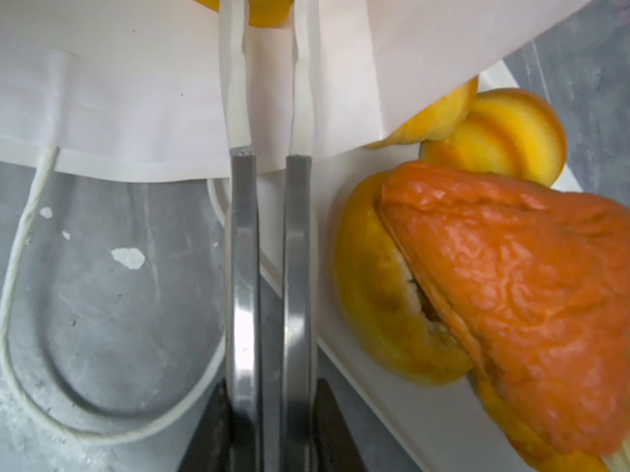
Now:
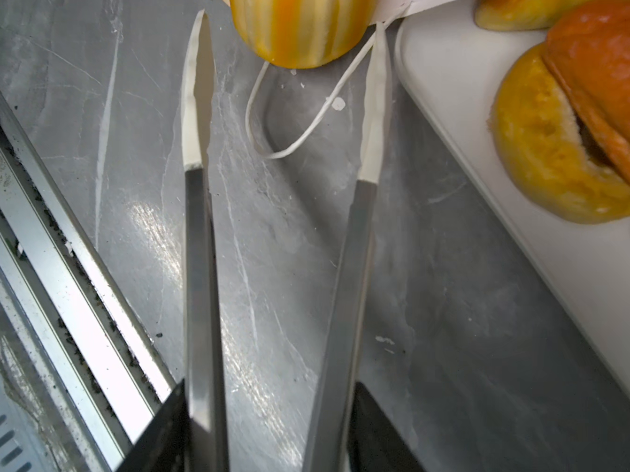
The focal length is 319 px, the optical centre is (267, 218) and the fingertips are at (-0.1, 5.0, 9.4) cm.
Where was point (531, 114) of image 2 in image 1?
[375, 285]
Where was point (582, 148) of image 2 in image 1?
[423, 316]
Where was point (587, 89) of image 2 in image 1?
[430, 273]
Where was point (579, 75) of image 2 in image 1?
[420, 255]
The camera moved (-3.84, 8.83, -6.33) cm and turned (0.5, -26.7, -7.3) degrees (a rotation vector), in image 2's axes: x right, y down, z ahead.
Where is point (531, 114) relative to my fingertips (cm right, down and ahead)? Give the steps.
In image 1: (375, 285)
Lens distortion: small
With the camera's turn undone = (375, 285) rotated by (-0.5, 26.7, 7.3) degrees = (575, 341)
Shift in y = 341 - 114 = 227 px
Pixels from centre = 341 - 218 = 123 px
Depth = (focal length * move down - pixels from centre * move ahead) / shift = (319 * 8.83 - 123 * (-6.33)) / 227 = (2816.77 - (-778.59)) / 227 = 3595.36 / 227 = 15.8 cm
Right of the camera ≈ 13.1 cm
Down from the camera ≈ -4.9 cm
Offset = (right, down, depth) - fingertips = (13.1, -4.9, 15.8) - (-0.1, 5.0, 9.4) = (13.2, -9.9, 6.4) cm
Is that point where the fingertips would close? no
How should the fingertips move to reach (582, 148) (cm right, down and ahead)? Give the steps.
In image 1: (423, 316)
Lens distortion: small
With the camera's turn undone = (423, 316) rotated by (-0.5, 26.7, 7.3) degrees = (662, 406)
Shift in y = 406 - 148 = 258 px
Pixels from centre = 406 - 218 = 188 px
Depth = (focal length * move down - pixels from centre * move ahead) / shift = (319 * 8.83 - 188 * (-6.33)) / 258 = (2816.77 - (-1190.04)) / 258 = 4006.81 / 258 = 15.5 cm
Right of the camera ≈ 15.4 cm
Down from the camera ≈ -3.2 cm
Offset = (right, down, depth) - fingertips = (15.4, -3.2, 15.5) - (-0.1, 5.0, 9.4) = (15.5, -8.2, 6.1) cm
Is that point where the fingertips would close? no
